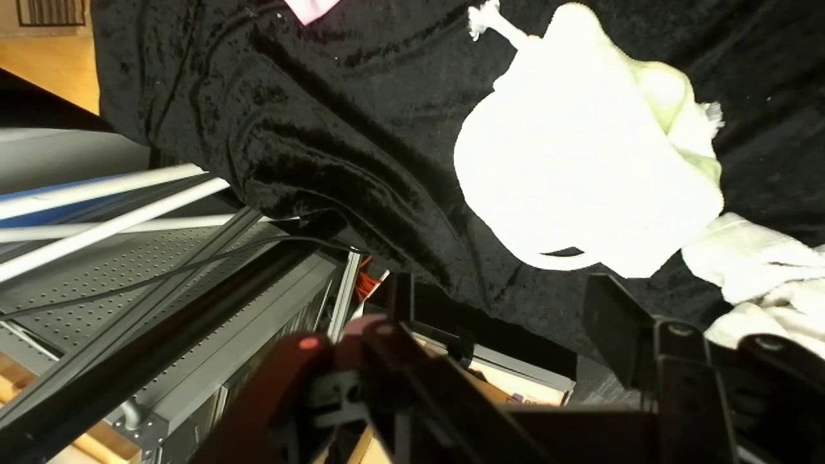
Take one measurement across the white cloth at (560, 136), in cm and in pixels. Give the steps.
Real size ≈ 21.0 cm
Opposite edges: (462, 126), (713, 152)
Size in the image = √((713 − 462)² + (152 − 126)²) = 252 px
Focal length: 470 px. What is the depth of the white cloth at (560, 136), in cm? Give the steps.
Distance from the camera = focal length × real size / size in the image = 470 × 21.0 / 252 = 39.2 cm
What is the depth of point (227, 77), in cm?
54.2
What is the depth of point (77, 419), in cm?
25.8
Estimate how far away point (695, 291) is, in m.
0.45
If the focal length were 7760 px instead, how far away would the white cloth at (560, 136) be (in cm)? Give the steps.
Distance from the camera = focal length × real size / size in the image = 7760 × 21.0 / 252 = 646.7 cm
